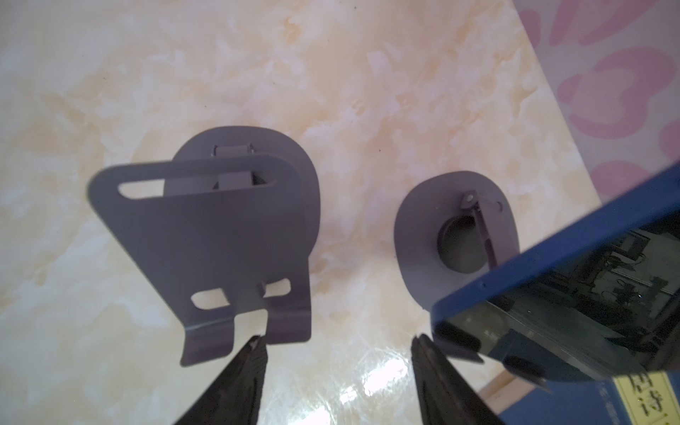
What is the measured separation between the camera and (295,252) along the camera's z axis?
9.5 cm

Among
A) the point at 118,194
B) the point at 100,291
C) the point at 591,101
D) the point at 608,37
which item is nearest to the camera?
the point at 118,194

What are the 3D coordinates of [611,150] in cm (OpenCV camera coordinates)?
(23.1, -5.0, 20.1)

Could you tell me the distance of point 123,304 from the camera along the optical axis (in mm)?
121

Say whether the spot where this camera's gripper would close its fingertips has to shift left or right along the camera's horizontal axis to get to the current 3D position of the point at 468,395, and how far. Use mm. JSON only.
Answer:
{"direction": "right", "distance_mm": 37}

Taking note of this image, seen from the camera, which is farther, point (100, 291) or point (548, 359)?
point (100, 291)

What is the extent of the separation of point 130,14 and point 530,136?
0.820 feet

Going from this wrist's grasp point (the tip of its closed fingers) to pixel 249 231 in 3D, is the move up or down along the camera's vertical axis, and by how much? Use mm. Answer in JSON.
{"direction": "up", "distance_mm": 44}

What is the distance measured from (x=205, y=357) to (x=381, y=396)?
0.325 ft

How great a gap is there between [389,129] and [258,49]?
8.8 centimetres

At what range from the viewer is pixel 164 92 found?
0.129 m

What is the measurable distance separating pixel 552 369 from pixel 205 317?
146mm

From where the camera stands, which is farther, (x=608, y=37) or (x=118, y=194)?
(x=608, y=37)

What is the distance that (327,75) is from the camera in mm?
142

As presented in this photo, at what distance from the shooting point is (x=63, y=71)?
122 mm

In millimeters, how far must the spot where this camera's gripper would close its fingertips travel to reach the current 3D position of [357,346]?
50

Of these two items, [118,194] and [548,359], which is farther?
[548,359]

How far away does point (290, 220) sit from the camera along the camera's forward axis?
0.276 feet

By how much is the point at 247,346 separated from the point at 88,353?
0.099 m

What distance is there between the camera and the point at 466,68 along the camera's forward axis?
157 millimetres

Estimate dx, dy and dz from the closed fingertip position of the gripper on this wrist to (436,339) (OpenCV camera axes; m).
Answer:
(0.042, -0.002, 0.004)

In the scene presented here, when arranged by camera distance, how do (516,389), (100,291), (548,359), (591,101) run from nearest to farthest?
(548,359) → (100,291) → (516,389) → (591,101)

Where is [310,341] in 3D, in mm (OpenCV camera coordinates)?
(-15, 67, 134)

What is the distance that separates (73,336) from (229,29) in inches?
6.71

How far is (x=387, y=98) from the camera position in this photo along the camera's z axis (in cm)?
14.7

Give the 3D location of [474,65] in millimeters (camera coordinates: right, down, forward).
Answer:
(90, -92, 158)

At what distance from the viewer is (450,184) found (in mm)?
148
